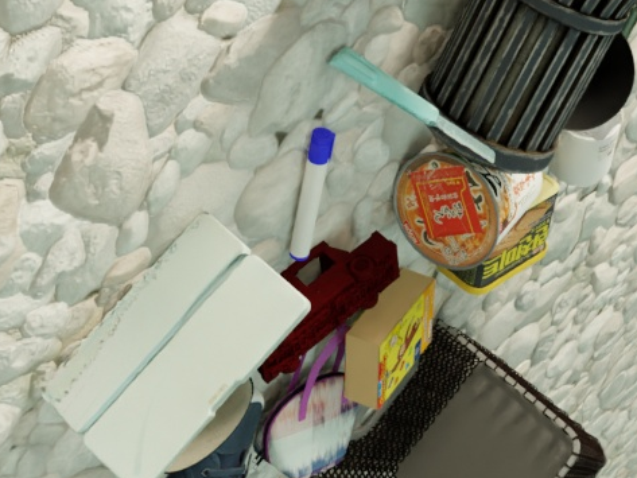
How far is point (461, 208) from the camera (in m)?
1.19
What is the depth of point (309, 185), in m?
1.10
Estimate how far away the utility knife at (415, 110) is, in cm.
105.2
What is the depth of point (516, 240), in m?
1.34
